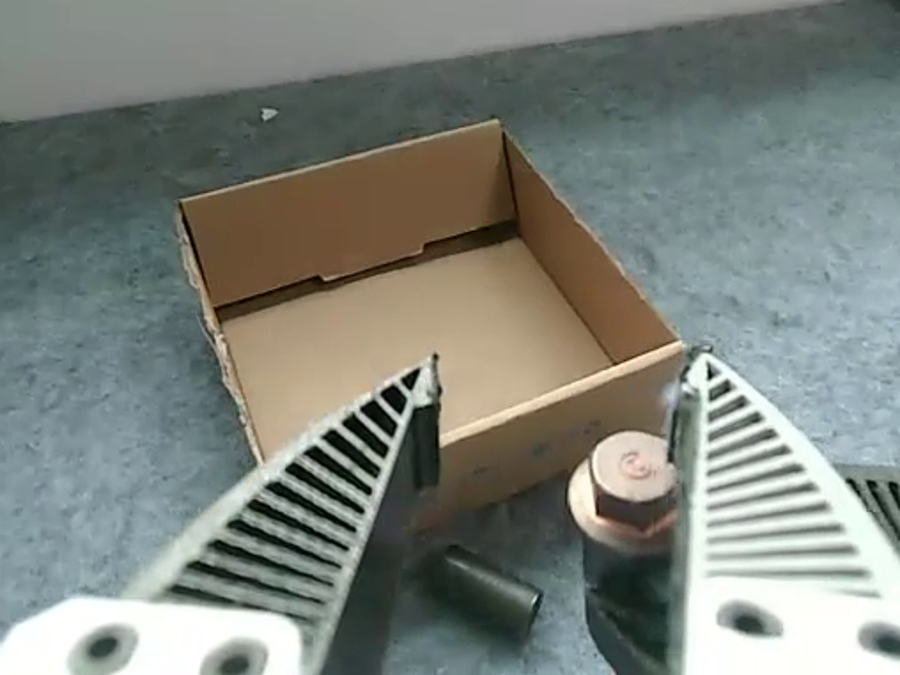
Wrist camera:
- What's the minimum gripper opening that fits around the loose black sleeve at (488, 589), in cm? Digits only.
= 1.8
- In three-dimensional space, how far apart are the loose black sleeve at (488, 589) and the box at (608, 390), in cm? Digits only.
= 7.6
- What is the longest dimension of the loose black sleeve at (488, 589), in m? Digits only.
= 0.040
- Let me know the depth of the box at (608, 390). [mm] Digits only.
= 278
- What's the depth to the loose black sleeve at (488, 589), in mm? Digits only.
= 258
